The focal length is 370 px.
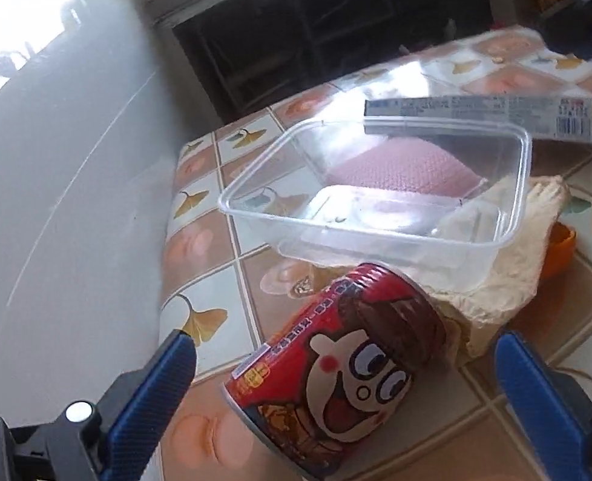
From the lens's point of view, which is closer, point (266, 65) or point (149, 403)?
point (149, 403)

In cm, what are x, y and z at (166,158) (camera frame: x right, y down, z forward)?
(-23.7, -14.6, 63.2)

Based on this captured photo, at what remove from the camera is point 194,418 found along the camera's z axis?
0.716 ft

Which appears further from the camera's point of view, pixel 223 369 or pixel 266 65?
pixel 266 65

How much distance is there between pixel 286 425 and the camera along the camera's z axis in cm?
13.2

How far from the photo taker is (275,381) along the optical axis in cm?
14.2

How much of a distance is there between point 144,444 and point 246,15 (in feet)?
5.289

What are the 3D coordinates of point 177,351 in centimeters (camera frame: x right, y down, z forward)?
(-3.5, 3.2, 10.0)

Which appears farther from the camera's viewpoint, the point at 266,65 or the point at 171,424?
the point at 266,65

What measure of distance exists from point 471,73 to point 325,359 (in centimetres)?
42.5

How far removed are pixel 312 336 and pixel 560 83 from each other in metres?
0.398

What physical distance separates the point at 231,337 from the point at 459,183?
7.75 inches

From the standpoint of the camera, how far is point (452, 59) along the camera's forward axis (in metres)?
0.449

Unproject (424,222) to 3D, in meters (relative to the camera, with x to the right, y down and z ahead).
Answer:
(0.085, -0.012, 0.237)

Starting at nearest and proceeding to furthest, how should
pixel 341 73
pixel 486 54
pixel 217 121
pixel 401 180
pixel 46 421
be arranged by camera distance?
1. pixel 46 421
2. pixel 401 180
3. pixel 486 54
4. pixel 217 121
5. pixel 341 73

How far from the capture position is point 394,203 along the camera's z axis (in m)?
0.255

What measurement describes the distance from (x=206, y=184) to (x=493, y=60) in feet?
1.375

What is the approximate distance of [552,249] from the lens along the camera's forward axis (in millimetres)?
169

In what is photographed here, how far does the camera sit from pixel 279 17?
1.342 metres

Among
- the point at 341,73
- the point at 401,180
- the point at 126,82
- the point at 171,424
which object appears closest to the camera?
the point at 171,424

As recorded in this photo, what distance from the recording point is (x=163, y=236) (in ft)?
1.536

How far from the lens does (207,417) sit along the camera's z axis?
8.48 inches

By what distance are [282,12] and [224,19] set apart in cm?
24.8
